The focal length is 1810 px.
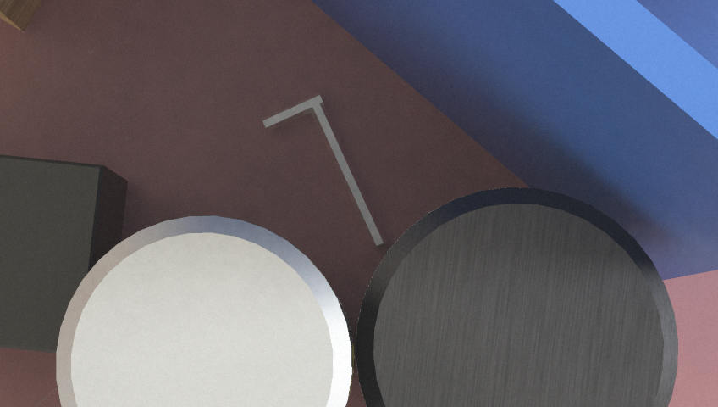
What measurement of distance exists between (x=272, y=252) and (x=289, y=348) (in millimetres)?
22

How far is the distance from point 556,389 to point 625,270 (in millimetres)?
31

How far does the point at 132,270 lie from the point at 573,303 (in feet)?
0.33

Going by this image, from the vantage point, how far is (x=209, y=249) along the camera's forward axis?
402mm

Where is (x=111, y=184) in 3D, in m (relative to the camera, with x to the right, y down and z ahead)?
(-0.067, -0.005, 0.493)

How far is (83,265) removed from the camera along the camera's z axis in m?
0.47

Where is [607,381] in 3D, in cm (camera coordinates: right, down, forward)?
(5.6, 4.0, 41.1)

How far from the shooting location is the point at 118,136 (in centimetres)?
52.6

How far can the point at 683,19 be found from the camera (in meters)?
0.53

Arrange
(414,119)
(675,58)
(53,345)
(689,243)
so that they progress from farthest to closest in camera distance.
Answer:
(414,119), (53,345), (689,243), (675,58)

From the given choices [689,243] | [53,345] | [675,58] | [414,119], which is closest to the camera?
[675,58]

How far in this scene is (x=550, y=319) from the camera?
0.41 m

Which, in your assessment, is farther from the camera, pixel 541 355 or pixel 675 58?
pixel 541 355

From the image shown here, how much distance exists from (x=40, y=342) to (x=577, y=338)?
0.478ft

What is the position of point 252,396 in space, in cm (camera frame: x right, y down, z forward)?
(-2.3, 4.2, 39.9)

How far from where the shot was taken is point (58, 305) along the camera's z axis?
473mm

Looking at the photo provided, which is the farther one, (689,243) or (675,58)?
(689,243)

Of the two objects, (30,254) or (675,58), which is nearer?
(675,58)

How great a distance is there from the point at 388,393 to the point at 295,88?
14.1 centimetres

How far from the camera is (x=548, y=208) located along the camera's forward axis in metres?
0.41

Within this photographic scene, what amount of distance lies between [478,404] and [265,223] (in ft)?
0.43

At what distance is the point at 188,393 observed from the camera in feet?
1.31

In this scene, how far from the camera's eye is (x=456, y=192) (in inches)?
20.66
